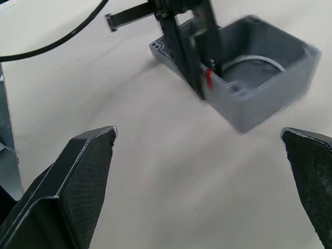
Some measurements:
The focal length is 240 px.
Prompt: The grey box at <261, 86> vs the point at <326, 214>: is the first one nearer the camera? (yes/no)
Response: No.

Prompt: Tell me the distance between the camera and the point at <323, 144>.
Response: Around 7.5 cm.

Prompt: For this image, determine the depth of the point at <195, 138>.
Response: Around 19.4 cm.

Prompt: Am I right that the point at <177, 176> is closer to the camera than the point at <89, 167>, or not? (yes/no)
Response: No.

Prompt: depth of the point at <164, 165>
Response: Around 18.5 cm.

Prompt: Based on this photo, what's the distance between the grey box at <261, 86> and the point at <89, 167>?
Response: Around 13.2 cm.

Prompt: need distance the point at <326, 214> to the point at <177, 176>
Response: Around 11.4 cm.

